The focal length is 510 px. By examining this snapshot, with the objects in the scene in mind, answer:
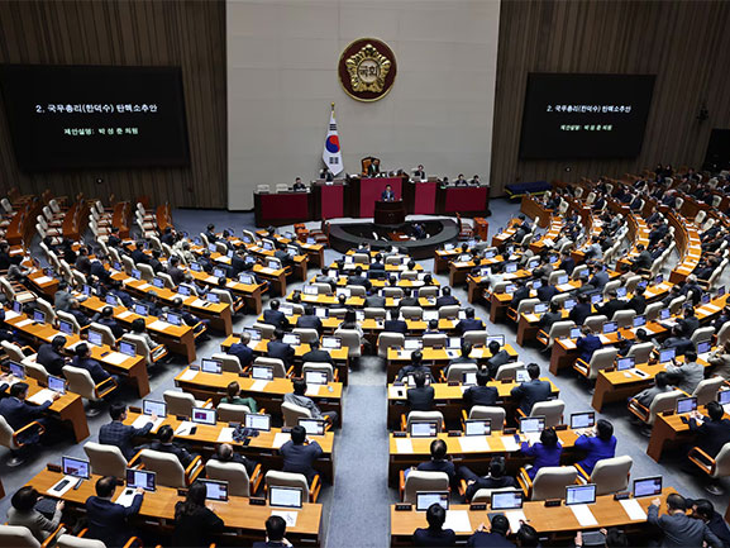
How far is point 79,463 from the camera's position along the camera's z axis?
5904mm

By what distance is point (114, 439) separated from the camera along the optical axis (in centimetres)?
643

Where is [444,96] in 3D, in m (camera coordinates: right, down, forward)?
(3.29, -7.30, 21.11)

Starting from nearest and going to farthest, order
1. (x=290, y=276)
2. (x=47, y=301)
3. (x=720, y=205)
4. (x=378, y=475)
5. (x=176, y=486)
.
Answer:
(x=176, y=486), (x=378, y=475), (x=47, y=301), (x=290, y=276), (x=720, y=205)

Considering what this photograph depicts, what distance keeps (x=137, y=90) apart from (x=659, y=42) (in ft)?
73.0

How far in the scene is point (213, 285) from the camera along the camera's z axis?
12307 mm

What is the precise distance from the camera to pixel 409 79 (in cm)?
2059

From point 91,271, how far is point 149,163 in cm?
922

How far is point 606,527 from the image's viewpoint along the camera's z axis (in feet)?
17.2

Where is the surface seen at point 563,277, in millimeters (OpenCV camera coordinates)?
(4736, 90, 12174)

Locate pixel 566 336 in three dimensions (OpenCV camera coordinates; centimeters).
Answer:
(378, 117, 960)

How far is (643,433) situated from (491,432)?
286cm

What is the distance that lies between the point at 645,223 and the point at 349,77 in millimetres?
12066

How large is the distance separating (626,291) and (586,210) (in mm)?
7518

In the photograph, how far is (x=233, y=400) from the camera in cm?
729

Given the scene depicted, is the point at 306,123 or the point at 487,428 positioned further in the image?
the point at 306,123

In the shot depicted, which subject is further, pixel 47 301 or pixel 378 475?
pixel 47 301

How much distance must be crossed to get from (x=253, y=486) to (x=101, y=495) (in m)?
1.62

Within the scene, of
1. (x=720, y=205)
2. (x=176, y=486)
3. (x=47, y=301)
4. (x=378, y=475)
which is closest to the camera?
(x=176, y=486)

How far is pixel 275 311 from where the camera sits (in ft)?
33.1

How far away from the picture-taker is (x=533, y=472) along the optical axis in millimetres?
6204

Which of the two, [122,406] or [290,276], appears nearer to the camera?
[122,406]

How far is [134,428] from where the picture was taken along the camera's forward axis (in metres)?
6.59
